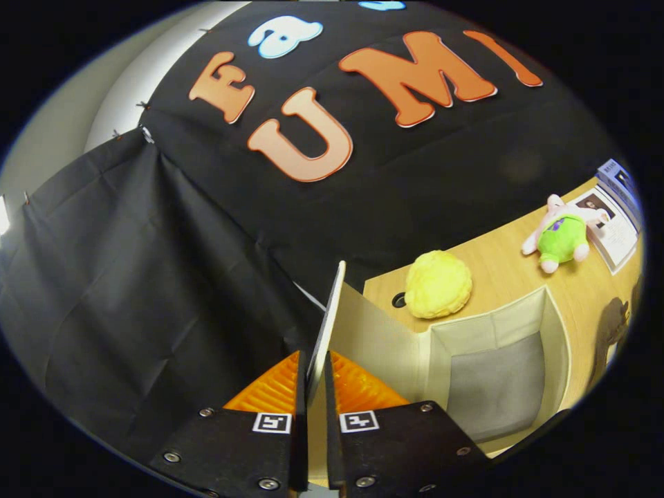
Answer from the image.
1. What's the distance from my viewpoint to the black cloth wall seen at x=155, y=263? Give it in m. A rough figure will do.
0.64
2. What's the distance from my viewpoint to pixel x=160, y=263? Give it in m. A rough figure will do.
0.64
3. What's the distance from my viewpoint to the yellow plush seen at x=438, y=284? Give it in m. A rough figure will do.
0.46
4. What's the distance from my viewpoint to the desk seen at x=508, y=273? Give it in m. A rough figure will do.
0.44
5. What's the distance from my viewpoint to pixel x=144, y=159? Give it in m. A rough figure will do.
0.68
